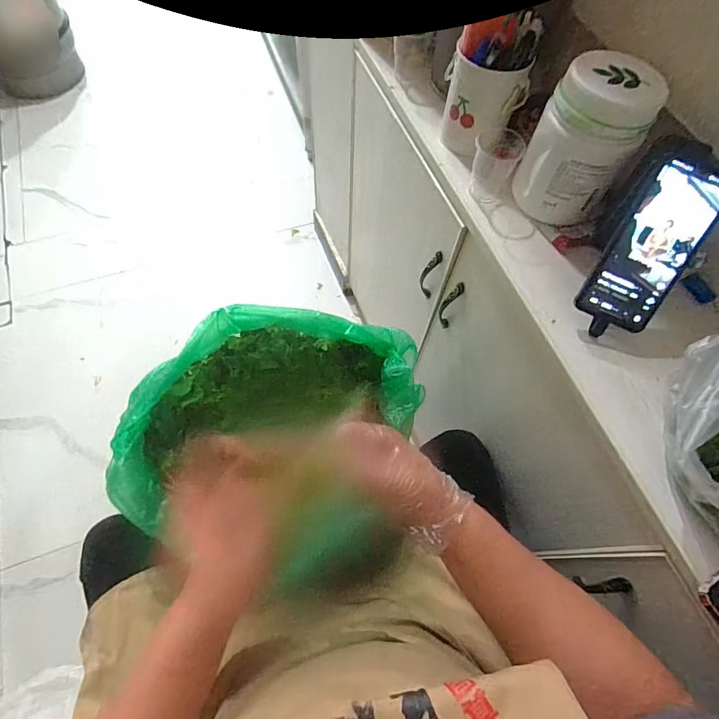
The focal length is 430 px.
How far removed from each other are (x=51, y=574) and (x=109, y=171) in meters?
1.399

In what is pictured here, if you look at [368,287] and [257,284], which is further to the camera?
[257,284]

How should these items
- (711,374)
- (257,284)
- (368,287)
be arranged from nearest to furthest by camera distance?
1. (711,374)
2. (368,287)
3. (257,284)

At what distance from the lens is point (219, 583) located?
1.235 ft

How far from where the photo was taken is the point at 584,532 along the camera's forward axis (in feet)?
1.736

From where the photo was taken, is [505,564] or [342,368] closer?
[505,564]

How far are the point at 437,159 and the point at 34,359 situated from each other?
1.264 metres

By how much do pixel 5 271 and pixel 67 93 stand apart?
0.826 m

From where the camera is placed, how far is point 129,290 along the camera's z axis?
1359 millimetres

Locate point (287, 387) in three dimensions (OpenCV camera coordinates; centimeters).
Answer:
(-10.5, 4.1, 63.4)

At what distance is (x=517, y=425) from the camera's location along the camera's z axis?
61.6cm

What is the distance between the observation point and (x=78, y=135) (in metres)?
1.607

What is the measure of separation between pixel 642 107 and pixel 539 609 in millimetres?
474

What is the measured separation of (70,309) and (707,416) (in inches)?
60.05

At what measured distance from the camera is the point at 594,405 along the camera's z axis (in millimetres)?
445

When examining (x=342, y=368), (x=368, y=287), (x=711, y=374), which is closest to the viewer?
(x=711, y=374)

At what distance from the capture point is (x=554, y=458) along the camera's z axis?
1.803ft

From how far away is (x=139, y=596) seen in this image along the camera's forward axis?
526 millimetres

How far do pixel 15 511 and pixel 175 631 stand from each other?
104.9 cm

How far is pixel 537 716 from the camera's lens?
0.258 m

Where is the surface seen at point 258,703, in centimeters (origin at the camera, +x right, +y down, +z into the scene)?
(-7.6, 25.9, 32.5)

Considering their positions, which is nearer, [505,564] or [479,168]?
[505,564]

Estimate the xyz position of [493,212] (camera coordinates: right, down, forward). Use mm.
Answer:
(170, -187, 547)
